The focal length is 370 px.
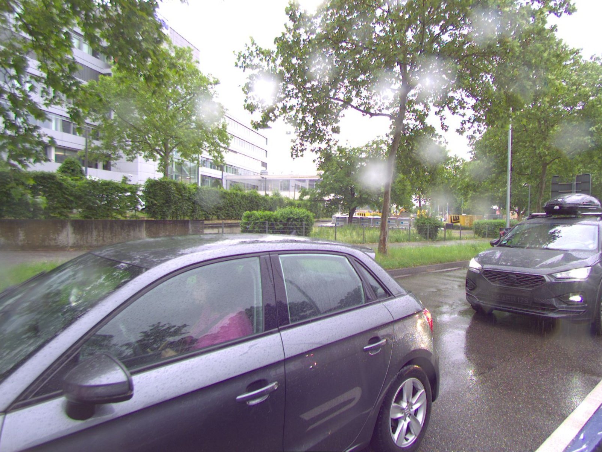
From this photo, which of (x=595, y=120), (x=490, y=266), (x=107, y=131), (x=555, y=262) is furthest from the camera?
(x=107, y=131)

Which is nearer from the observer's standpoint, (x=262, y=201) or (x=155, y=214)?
(x=155, y=214)

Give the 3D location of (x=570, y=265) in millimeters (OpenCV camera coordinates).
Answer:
(3649, 517, 4942)

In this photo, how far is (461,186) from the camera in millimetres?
27636

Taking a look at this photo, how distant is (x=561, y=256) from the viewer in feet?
17.2

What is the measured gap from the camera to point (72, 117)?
27.8 feet

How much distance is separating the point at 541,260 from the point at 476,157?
2174cm

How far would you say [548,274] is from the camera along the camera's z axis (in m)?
4.94

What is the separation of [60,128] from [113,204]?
1572 inches

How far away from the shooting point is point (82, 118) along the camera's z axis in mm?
8486

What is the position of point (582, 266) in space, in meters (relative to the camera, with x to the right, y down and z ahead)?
(3.76, 0.52, 4.86)

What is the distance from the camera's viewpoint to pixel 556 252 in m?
5.41

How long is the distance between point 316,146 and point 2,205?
11831mm

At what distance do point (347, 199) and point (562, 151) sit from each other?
60.2 ft

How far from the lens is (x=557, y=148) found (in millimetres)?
23185

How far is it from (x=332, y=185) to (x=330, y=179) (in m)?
0.69

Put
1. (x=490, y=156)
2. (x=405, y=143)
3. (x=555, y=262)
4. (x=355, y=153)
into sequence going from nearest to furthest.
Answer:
1. (x=555, y=262)
2. (x=405, y=143)
3. (x=490, y=156)
4. (x=355, y=153)

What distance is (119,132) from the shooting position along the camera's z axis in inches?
1176

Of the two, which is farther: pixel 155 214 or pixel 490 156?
pixel 490 156

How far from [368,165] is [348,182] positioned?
2778 millimetres

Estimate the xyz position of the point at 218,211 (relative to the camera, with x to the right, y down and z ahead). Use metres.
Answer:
(-5.08, -0.84, 23.06)

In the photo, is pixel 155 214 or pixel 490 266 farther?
pixel 155 214

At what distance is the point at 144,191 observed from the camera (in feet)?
57.8
